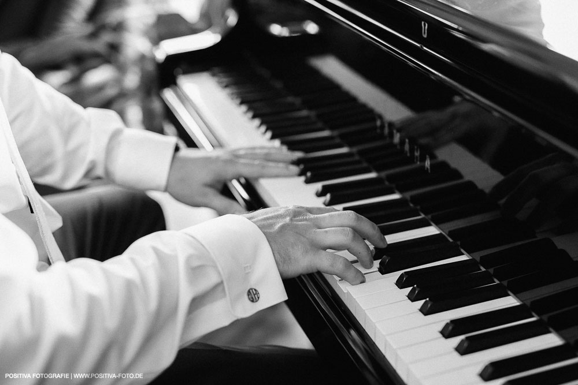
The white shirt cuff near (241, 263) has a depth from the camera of 34.4 inches.
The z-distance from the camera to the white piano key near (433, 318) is 33.0 inches.
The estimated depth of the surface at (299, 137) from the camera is 48.0 inches.
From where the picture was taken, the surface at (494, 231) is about 35.4 inches away.
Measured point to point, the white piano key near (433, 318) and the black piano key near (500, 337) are 2.5 inches apart.
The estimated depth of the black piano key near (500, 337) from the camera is 31.7 inches.
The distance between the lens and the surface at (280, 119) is 50.6 inches.
